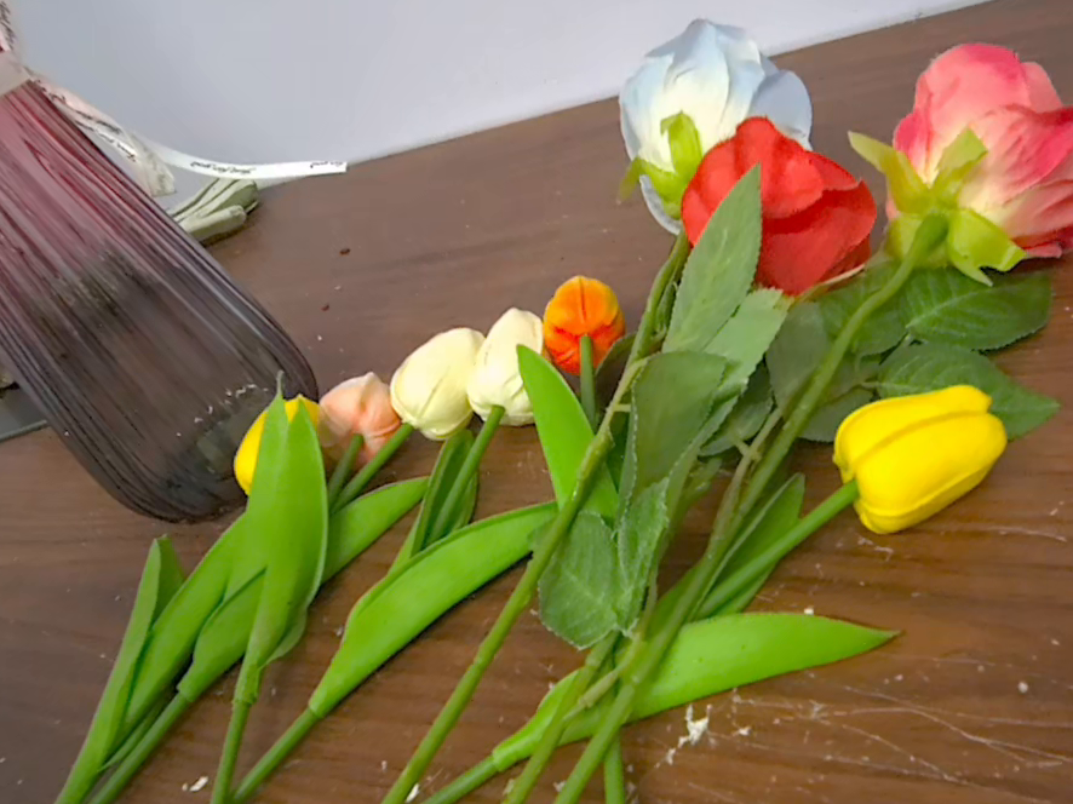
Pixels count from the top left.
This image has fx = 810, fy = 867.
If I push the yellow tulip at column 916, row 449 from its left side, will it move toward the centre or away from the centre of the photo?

away from the centre

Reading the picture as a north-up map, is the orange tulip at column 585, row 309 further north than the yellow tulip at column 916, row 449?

yes

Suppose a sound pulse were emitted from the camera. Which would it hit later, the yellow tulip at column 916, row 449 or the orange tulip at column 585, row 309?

the orange tulip

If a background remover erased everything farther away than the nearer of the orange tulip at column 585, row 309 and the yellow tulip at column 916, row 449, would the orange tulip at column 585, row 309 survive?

no

